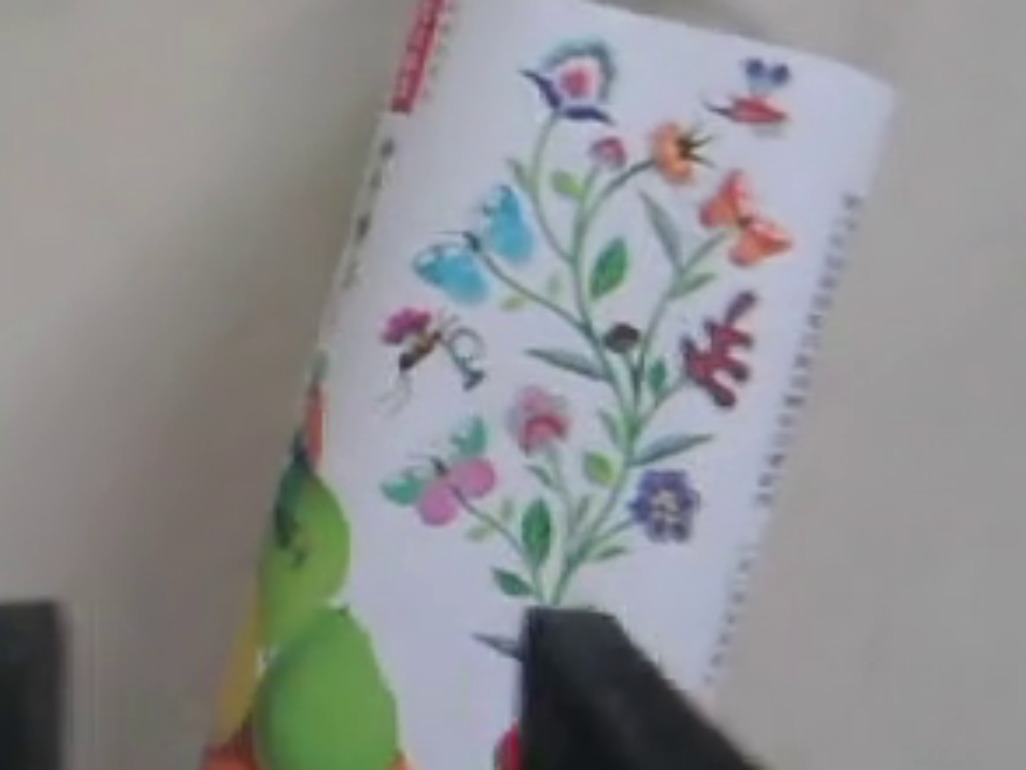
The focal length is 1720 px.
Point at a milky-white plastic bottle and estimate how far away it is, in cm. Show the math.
Pixel: (656, 19)
Edges: (356, 232), (808, 369)
Apparent size = √((808 - 356)² + (369 - 232)²) = 472 px
Real size ≈ 5.7 cm
Distance from the camera = focal length · real size / apparent size = 1720 · 5.7 / 472 = 20.8 cm
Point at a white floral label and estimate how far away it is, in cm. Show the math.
Pixel: (611, 211)
Edges: (310, 390), (762, 530)
Apparent size = √((762 - 310)² + (530 - 390)²) = 473 px
Real size ≈ 5.7 cm
Distance from the camera = focal length · real size / apparent size = 1720 · 5.7 / 473 = 20.7 cm
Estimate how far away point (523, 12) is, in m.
0.209
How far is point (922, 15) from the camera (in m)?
0.255
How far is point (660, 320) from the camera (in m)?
0.203
